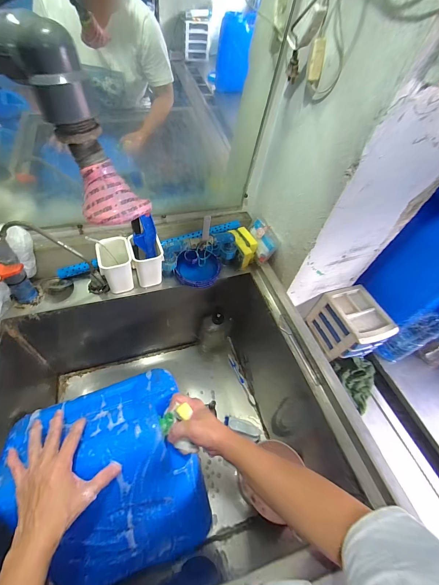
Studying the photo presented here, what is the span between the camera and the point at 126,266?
59.6 centimetres

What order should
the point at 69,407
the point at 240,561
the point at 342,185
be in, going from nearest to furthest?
the point at 342,185, the point at 69,407, the point at 240,561

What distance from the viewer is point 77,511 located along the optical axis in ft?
1.23

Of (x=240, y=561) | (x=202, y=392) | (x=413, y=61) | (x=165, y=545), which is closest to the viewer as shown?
(x=413, y=61)

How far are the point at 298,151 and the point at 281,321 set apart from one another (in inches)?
15.22

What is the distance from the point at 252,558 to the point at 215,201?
0.94 metres

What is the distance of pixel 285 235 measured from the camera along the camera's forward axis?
67.9 cm

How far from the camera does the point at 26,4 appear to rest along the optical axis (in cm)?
77.9

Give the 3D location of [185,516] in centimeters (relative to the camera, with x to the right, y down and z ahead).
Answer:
(-7.4, 44.7, 58.2)

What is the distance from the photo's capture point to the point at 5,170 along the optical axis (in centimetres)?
58.7

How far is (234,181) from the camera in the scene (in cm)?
69.1

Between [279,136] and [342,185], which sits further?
[279,136]

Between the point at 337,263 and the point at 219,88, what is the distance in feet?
6.82

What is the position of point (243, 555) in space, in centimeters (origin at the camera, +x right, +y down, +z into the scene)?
(5.5, 66.2, 75.8)

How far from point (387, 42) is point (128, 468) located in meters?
0.73

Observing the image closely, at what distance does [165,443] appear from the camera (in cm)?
49.7

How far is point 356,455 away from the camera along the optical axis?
0.53 m

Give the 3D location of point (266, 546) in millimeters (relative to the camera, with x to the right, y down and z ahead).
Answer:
(114, 649, 775)

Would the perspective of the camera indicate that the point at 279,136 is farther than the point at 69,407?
Yes

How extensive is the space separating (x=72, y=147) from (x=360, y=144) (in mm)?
418

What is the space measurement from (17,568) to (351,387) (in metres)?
0.81

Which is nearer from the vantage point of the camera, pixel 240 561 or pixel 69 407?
pixel 69 407

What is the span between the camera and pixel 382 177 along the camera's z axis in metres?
0.49
